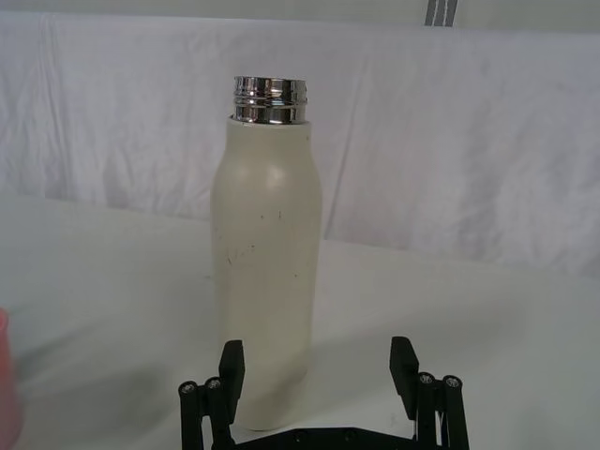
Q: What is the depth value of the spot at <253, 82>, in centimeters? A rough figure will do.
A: approx. 18 centimeters
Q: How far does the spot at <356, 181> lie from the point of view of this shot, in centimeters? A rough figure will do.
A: approx. 58 centimeters
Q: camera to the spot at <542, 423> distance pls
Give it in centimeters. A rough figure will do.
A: approx. 27 centimeters
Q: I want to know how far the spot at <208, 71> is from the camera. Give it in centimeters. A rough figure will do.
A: approx. 58 centimeters
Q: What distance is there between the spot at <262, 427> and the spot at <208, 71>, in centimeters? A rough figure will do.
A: approx. 52 centimeters
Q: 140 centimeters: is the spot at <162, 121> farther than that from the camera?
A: no
